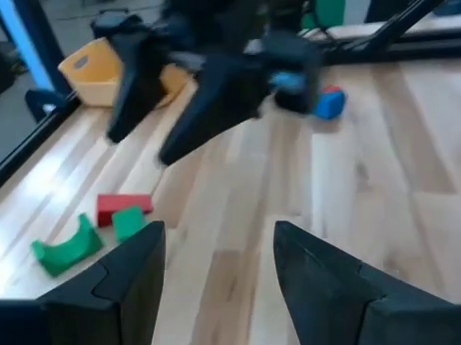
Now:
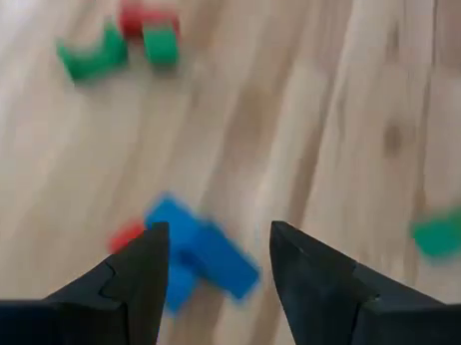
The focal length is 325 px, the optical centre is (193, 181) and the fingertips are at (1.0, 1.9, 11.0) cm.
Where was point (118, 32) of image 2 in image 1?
[93, 223]
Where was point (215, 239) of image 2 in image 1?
out of view
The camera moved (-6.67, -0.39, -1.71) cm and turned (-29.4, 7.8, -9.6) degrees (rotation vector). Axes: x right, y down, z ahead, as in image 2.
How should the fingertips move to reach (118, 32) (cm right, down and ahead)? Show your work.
In image 1: (93, 223)
Lens distortion: small
Without the rotation = (93, 223) rotated by (29.4, -7.8, 9.6) degrees = (39, 22)
Disparity in x = 39 - 118 = -79 px
Pixels from centre = 39 - 193 = -154 px
Depth = (focal length * move right - pixels from centre * move ahead) / disparity = (325 * (-6.67) - (-154) * (-1.71)) / (-79) = (-2167.75 - 263.34) / (-79) = -2431.09 / (-79) = 30.8 cm
Right of the camera ≈ -7.2 cm
Down from the camera ≈ -14.3 cm
From the fingertips = (right, down, depth) - fingertips = (-7.2, -14.3, 30.8) - (1.0, 1.9, 11.0) = (-8.2, -16.2, 19.8) cm
Between the fingers? no
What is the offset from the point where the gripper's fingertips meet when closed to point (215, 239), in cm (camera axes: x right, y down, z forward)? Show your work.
In image 1: out of view, so can't triangulate
Estimated depth ≈ 24.6 cm
Right of the camera = (x - centre x) * depth / focal length = (215 - 193) * 24.6 / 325 = 1.7 cm
Down from the camera = (y - centre y) * depth / focal length = (239 - 181) * 24.6 / 325 = 4.4 cm
From the fingertips = (right, down, depth) - fingertips = (1.7, 4.4, 24.6) - (1.0, 1.9, 11.0) = (0.7, 2.5, 13.6) cm
Between the fingers? no
